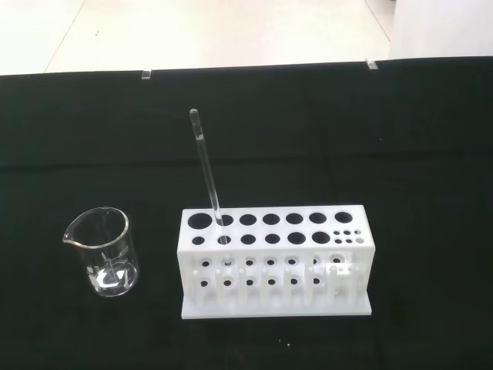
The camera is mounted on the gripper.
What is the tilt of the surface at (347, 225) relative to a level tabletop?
5°.
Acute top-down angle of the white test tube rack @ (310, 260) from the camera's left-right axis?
1°.
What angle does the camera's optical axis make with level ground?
41°.
